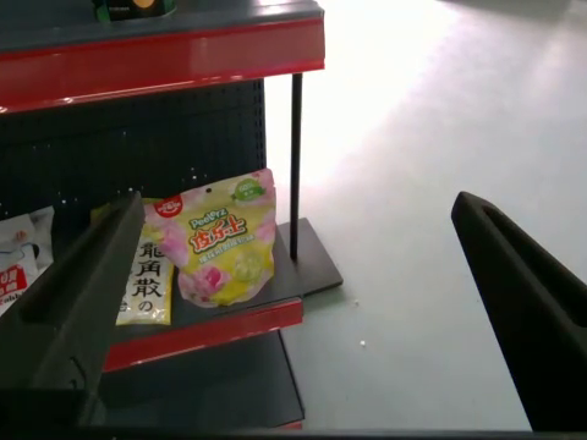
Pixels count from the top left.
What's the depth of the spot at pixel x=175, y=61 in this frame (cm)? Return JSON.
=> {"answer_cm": 30.7}
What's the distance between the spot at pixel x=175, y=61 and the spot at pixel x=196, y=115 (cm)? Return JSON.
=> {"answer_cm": 42.1}
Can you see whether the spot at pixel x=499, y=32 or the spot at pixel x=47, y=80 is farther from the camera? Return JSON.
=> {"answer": "spot at pixel x=499, y=32"}
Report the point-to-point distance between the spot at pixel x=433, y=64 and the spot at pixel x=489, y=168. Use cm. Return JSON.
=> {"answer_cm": 82.6}
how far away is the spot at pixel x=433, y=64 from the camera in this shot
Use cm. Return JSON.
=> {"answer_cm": 225.2}
